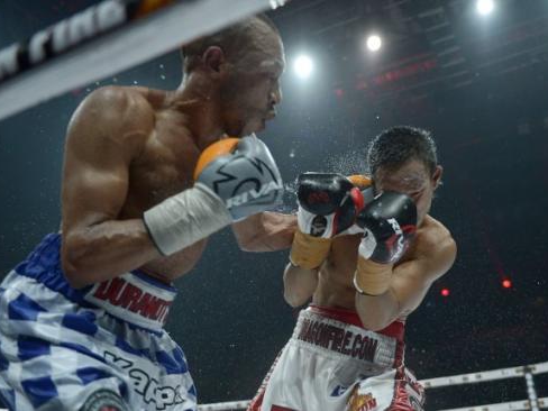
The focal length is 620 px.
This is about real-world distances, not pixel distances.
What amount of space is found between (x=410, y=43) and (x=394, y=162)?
211 inches

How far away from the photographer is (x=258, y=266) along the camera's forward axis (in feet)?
29.9

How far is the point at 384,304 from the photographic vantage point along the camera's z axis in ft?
7.07

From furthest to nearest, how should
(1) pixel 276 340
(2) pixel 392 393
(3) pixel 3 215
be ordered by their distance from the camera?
(1) pixel 276 340 > (3) pixel 3 215 > (2) pixel 392 393

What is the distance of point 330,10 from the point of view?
22.7ft

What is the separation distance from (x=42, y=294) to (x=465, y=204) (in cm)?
884

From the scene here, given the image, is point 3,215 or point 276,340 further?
point 276,340

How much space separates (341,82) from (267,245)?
599 centimetres

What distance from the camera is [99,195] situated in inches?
53.2

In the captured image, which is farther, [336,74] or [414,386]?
[336,74]

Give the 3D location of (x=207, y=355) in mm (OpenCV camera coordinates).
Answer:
(-995, 2238, 9291)

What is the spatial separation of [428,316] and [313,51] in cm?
454

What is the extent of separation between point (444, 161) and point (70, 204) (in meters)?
8.54

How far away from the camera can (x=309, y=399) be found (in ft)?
7.27

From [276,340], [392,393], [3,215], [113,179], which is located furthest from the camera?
[276,340]

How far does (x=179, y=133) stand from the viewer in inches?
63.5

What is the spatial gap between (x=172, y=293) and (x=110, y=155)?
16.0 inches

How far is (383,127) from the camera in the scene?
27.9 feet

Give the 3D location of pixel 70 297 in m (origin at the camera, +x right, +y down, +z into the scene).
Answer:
(-0.45, 0.20, 1.38)

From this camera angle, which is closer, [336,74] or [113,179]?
[113,179]

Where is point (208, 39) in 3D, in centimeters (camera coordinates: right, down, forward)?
(-18, -45, 168)

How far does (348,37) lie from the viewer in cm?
723

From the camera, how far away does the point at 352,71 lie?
7.80 m
